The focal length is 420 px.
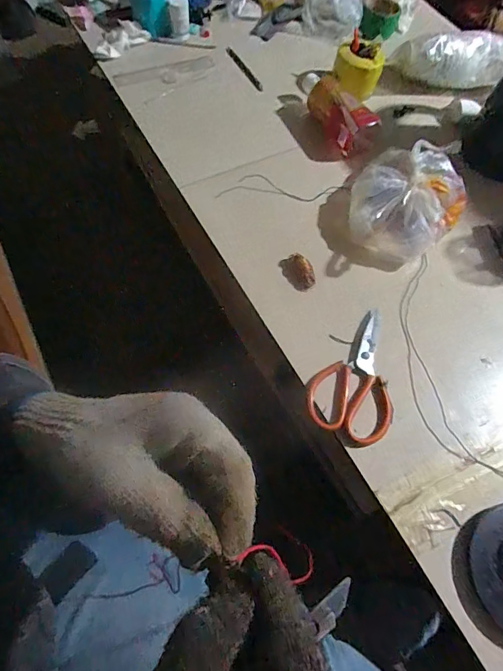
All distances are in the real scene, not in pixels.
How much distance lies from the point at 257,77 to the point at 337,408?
679 mm

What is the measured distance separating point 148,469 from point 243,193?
57.0 cm

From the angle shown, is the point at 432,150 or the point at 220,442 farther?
the point at 432,150

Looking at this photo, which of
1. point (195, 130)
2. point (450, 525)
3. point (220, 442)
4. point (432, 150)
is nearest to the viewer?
point (220, 442)

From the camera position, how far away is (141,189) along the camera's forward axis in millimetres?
1022

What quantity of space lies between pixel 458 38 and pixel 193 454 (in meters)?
0.924

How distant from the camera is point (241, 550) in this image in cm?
19.8

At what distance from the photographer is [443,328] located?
61.1cm

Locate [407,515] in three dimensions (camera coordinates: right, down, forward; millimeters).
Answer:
(179, 209, 488)

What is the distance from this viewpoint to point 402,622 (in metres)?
0.678

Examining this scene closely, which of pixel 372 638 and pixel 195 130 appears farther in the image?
pixel 195 130

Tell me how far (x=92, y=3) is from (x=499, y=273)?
0.959 metres

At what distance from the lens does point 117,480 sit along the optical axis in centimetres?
20.2

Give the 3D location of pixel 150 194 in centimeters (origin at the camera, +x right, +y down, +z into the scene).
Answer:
(-24.7, -33.7, 99.6)

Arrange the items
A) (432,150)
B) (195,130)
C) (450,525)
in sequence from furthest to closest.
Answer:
(195,130)
(432,150)
(450,525)

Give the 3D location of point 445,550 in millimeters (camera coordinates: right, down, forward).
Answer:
(217, 243, 477)

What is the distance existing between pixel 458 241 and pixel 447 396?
270 millimetres

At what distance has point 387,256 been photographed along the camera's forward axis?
2.120 ft

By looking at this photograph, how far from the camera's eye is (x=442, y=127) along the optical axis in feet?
2.659

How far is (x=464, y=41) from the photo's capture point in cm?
78.9

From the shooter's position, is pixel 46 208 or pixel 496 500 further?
pixel 46 208

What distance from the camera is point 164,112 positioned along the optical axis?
2.539 ft

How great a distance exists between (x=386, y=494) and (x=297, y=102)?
2.325ft
